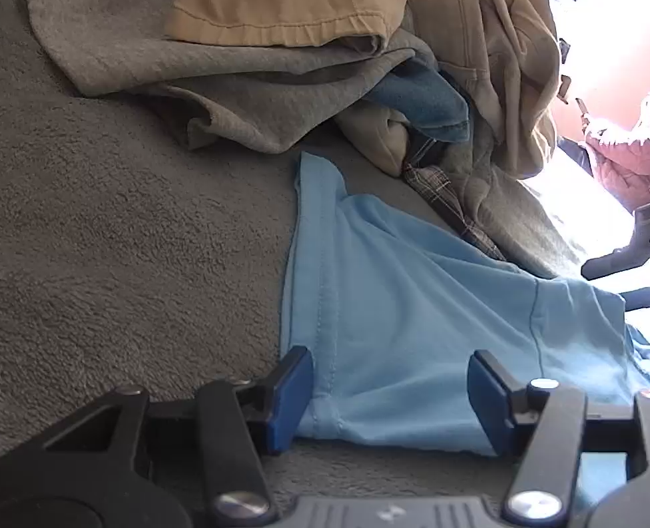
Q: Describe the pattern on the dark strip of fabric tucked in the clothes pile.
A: It has a plaid pattern of thin light lines on dark fabric.
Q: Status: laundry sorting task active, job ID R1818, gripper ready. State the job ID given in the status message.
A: R1818
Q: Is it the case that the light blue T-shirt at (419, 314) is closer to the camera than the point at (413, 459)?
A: No.
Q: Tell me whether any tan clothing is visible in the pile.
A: Yes, there is tan clothing in the pile at the top.
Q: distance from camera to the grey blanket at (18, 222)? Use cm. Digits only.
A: 13.5
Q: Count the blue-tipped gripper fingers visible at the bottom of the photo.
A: There are two blue-tipped gripper fingers.
